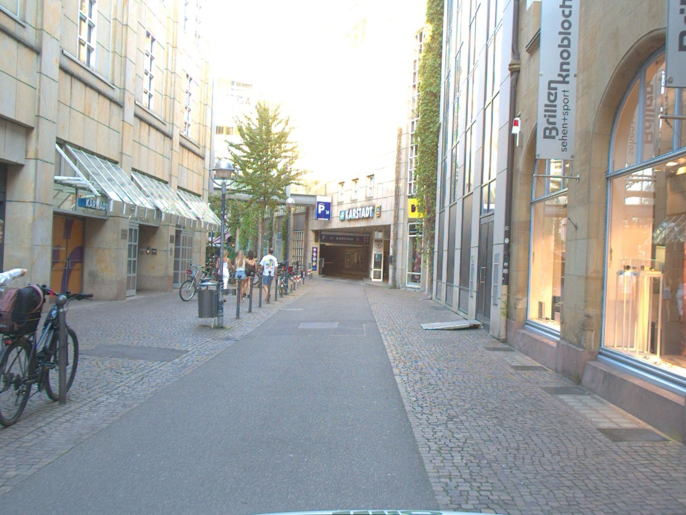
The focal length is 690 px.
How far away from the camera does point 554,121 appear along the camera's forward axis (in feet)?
30.1

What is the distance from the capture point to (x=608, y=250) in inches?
338

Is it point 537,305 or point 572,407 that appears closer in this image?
point 572,407

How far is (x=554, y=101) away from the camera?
9.14m

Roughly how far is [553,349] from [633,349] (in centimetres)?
224

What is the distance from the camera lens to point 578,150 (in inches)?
364

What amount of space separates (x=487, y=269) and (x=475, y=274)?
58.4 inches

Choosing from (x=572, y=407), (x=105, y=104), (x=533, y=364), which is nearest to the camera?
(x=572, y=407)

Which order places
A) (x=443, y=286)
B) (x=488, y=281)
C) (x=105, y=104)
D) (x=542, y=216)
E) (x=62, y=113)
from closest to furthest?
(x=542, y=216), (x=488, y=281), (x=62, y=113), (x=105, y=104), (x=443, y=286)

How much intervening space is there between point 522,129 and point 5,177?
1082 centimetres

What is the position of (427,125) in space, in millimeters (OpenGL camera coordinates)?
(3287, 4852, -26767)

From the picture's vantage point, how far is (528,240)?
1249cm

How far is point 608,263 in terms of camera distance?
8.60m

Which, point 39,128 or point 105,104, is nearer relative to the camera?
point 39,128

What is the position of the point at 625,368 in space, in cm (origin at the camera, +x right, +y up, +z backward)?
(321, -119, -784)

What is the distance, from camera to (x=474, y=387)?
818cm

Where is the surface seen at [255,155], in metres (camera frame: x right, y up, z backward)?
(-4.23, 4.68, -33.37)

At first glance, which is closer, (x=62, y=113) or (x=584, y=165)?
(x=584, y=165)

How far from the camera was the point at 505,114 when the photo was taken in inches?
541

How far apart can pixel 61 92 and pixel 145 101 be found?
6.77 m

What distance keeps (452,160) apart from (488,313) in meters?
8.22

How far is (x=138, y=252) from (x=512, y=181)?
16.5 meters

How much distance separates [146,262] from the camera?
1008 inches
